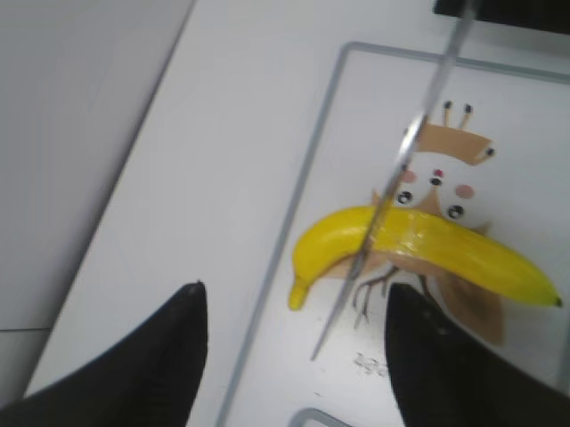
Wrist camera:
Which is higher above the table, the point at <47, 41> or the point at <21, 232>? the point at <47, 41>
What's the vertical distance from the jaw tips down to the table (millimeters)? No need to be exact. roughly 235 mm
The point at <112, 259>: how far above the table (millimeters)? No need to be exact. roughly 0 mm
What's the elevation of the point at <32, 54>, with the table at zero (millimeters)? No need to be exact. roughly 126 mm
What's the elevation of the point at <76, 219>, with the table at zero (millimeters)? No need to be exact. roughly 15 mm
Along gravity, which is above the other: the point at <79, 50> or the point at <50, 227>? the point at <79, 50>
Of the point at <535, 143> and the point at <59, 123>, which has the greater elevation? the point at <59, 123>
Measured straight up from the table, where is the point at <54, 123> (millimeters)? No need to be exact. roughly 84 mm
